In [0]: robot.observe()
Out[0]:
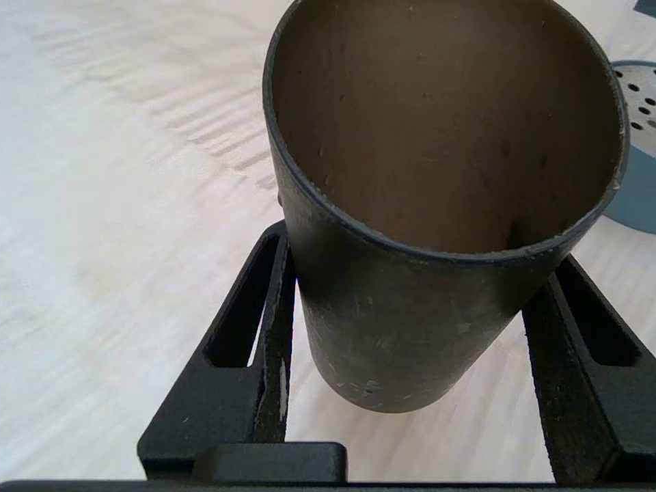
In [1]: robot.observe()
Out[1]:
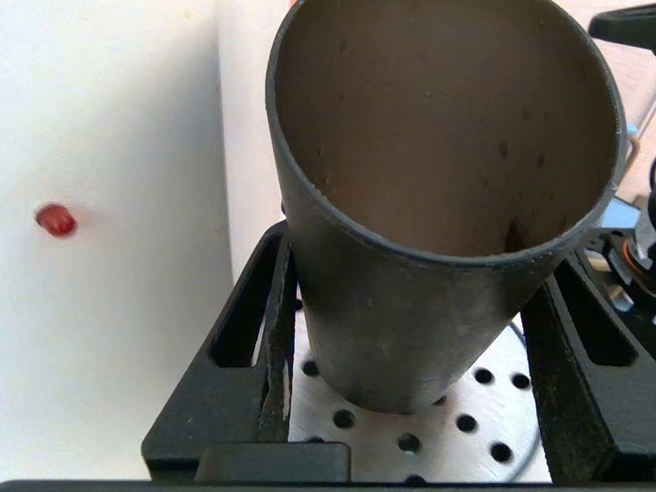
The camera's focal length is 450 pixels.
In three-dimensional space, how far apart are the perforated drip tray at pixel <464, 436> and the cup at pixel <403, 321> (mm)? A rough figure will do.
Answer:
81
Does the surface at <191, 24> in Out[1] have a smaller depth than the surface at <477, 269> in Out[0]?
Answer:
No
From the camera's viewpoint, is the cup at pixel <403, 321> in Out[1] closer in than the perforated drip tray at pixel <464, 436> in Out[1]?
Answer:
Yes
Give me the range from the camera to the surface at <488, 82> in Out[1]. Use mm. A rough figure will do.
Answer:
141
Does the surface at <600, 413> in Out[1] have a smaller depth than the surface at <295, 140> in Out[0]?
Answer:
Yes
